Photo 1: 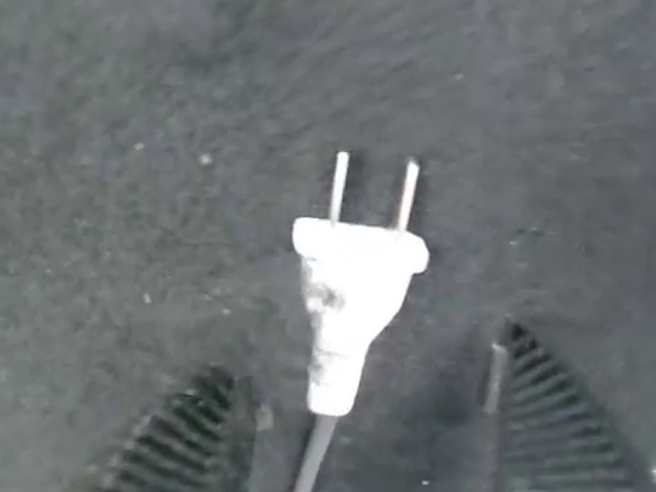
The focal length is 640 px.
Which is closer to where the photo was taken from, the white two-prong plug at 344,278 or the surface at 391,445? the white two-prong plug at 344,278
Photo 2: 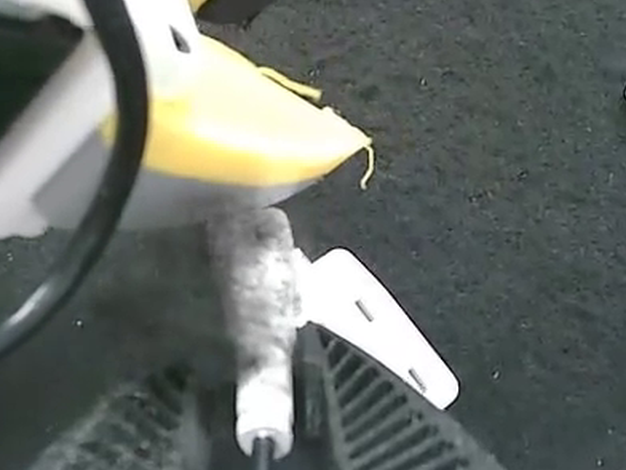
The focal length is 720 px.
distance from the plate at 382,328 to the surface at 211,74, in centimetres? 10.3 cm
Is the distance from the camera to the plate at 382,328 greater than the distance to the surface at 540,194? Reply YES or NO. NO
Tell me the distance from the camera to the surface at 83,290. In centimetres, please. 19.5 cm
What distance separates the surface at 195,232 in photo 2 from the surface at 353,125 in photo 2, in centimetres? 6.0 cm
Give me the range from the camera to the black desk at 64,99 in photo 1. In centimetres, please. 11.2 cm
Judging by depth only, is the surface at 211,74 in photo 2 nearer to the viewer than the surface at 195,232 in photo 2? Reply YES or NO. YES
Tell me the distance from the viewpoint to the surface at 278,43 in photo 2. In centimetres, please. 23.2 cm
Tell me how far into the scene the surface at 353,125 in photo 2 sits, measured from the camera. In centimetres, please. 22.5 cm
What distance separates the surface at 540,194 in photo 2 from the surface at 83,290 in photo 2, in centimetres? 13.9 cm
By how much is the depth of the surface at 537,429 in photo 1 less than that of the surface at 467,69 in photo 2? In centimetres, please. 13.9 cm
